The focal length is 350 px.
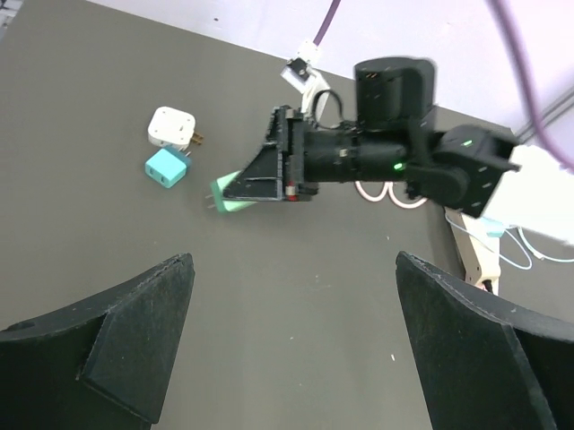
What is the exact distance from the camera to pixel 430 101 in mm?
319

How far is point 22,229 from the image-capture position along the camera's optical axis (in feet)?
1.221

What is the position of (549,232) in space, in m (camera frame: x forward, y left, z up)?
(0.290, -0.216, -0.014)

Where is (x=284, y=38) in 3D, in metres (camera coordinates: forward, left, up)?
(0.686, 0.013, 0.350)

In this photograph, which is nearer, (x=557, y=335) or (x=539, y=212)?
(x=557, y=335)

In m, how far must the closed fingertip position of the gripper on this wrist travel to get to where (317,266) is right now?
0.341

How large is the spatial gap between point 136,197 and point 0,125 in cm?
18.3

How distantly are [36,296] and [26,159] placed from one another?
0.174m

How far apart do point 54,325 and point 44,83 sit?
53.7cm

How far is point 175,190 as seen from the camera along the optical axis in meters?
0.465

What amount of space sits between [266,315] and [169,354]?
0.308m

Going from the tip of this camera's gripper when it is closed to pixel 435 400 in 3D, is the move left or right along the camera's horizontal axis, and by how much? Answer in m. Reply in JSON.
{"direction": "right", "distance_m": 0.044}

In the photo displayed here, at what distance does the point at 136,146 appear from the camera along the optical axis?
1.572ft

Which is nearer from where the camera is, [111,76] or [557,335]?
[557,335]

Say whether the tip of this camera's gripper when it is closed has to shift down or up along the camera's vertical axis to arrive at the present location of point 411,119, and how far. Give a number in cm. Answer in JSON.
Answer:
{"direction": "up", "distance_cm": 10.6}

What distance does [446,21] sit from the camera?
2.226ft

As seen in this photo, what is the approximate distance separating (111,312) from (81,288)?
1.093ft

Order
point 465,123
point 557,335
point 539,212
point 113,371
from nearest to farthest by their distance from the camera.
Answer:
1. point 557,335
2. point 113,371
3. point 539,212
4. point 465,123

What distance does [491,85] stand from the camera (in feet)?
2.699

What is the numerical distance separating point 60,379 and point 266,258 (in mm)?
396

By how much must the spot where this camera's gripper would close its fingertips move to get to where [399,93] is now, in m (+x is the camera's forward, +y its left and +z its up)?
(0.159, -0.094, 0.127)

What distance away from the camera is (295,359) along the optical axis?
406mm

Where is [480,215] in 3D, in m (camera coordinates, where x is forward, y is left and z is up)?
(0.307, -0.166, 0.000)

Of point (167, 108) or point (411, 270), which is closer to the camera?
point (411, 270)

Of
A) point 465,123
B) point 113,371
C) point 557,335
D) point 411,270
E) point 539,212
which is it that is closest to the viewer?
point 557,335

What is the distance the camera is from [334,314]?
45.6cm

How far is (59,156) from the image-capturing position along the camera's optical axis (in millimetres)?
431
